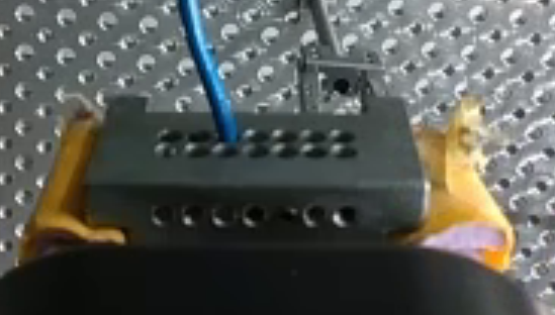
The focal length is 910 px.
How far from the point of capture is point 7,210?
0.480m

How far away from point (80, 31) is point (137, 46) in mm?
29

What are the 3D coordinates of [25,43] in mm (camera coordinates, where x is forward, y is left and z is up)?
(439, 123, 56)

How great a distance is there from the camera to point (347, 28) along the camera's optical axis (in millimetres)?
447

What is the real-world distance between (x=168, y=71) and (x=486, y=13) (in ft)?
0.523

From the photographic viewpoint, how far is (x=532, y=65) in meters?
0.456

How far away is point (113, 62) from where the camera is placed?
44.8cm

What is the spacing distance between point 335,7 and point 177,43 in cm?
8.0

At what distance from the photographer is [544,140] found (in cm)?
47.4

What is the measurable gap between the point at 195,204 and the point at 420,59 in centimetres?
34.4

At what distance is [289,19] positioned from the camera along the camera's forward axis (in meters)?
0.449

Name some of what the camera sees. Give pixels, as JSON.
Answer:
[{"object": "dark grey rectangular connector block", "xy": [250, 171]}]

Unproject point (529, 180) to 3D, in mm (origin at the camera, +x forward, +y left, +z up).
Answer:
(484, -132, -12)

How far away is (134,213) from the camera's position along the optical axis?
123 mm

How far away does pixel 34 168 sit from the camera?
1.539ft
